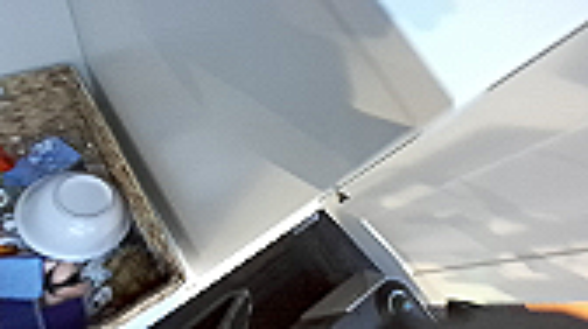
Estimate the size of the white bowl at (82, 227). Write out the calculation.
Physical span ≈ 15.9 cm
Edges: (40, 186), (105, 250)
Apparent span = √((105 − 40)² + (250 − 186)²) = 91 px
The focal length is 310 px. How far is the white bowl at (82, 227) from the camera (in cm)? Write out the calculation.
Depth = focal length × physical span ÷ apparent span = 310 × 15.9 ÷ 91 = 54.2 cm
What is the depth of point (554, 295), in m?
0.570
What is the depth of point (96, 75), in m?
0.596
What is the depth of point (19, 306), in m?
0.531
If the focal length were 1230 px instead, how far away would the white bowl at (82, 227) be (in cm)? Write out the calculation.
Depth = focal length × physical span ÷ apparent span = 1230 × 15.9 ÷ 91 = 214.9 cm
